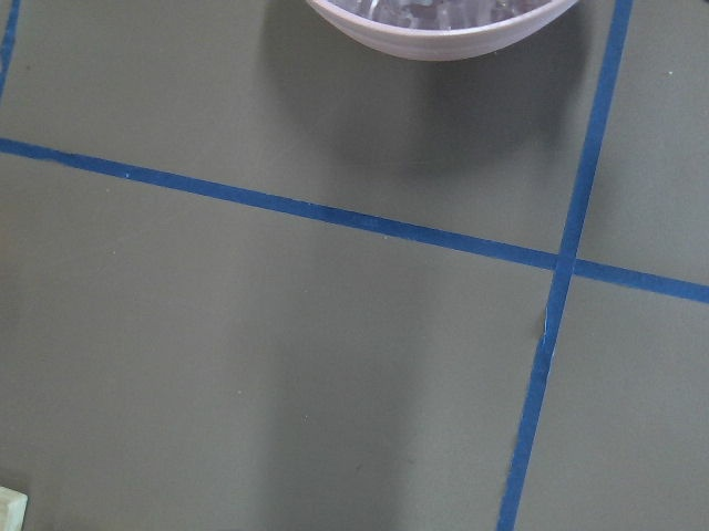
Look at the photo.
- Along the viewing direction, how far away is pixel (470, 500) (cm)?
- It's roughly 31.1 cm from the lens.
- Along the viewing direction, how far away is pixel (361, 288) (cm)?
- It's roughly 32.4 cm from the lens.
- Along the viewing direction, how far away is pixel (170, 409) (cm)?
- It's roughly 33.7 cm from the lens.
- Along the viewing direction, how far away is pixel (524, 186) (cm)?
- It's roughly 31.3 cm from the lens.
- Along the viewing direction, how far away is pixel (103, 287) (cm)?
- It's roughly 34.6 cm from the lens.
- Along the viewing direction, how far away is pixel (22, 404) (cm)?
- It's roughly 35.0 cm from the lens.
